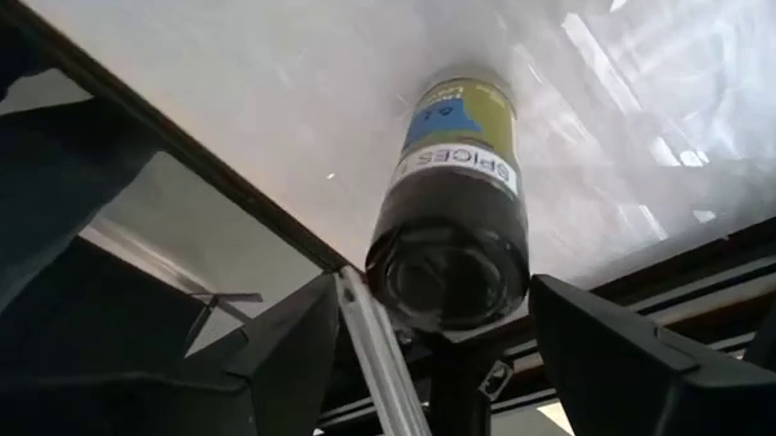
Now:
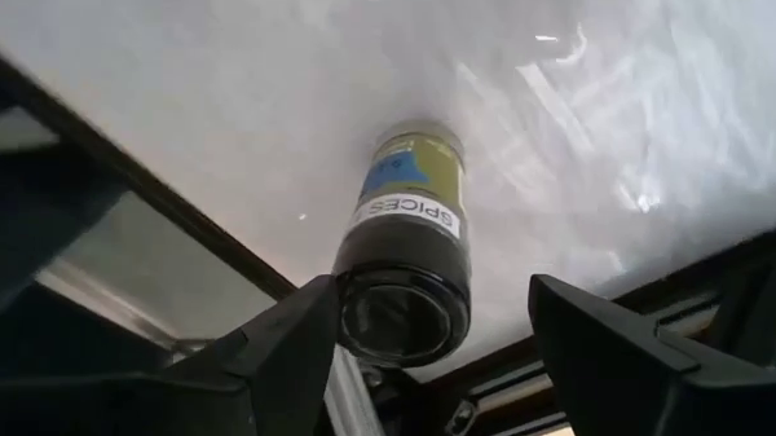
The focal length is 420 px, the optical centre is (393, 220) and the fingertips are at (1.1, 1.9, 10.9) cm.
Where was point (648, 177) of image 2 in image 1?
[720, 125]
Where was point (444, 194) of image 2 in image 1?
[497, 144]
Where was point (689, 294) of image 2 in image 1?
[758, 255]
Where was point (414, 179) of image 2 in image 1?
[465, 127]
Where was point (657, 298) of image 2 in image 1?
[718, 259]
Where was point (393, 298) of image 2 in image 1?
[443, 259]
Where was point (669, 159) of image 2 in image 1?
[747, 104]
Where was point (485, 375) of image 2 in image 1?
[524, 336]
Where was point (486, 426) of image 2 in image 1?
[523, 384]
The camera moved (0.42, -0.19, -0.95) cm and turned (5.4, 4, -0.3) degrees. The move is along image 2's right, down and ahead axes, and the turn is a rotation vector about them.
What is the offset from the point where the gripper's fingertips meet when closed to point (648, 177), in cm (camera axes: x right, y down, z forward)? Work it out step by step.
In image 1: (720, 125)
Lens distortion: small
Corrected for the turn = (720, 125) rotated by (-5.4, -4, 0.3) degrees = (671, 171)
Disparity in x = 671 − 648 = 23 px
Pixels from centre = 671 − 393 = 278 px
Depth = (focal length × move right − pixels from centre × move ahead) / disparity = (420 × 0.42 − 278 × (-0.95)) / 23 = (176.4 − (-264.1)) / 23 = 440.5 / 23 = 19.2 cm
Right of the camera = (x − centre x) × depth / focal length = (648 − 393) × 19.2 / 420 = 11.7 cm
Down from the camera = (y − centre y) × depth / focal length = (177 − 220) × 19.2 / 420 = -2.0 cm
From the fingertips = (right, down, depth) − fingertips = (11.7, -2.0, 19.2) − (1.1, 1.9, 10.9) = (10.6, -3.9, 8.3) cm
Would the fingertips close on that exact spot? no
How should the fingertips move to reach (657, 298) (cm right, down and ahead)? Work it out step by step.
In image 1: (718, 259)
Lens distortion: small
Corrected for the turn = (718, 259) rotated by (-5.4, -4, 0.3) degrees = (677, 298)
Disparity in x = 677 − 657 = 20 px
Pixels from centre = 677 − 393 = 284 px
Depth = (focal length × move right − pixels from centre × move ahead) / disparity = (420 × 0.42 − 284 × (-0.95)) / 20 = (176.4 − (-269.8)) / 20 = 446.2 / 20 = 22.3 cm
Right of the camera ≈ 14.2 cm
Down from the camera ≈ 4.2 cm
From the fingertips = (right, down, depth) − fingertips = (14.2, 4.2, 22.3) − (1.1, 1.9, 10.9) = (13.1, 2.3, 11.4) cm
Would the fingertips close on that exact spot? no
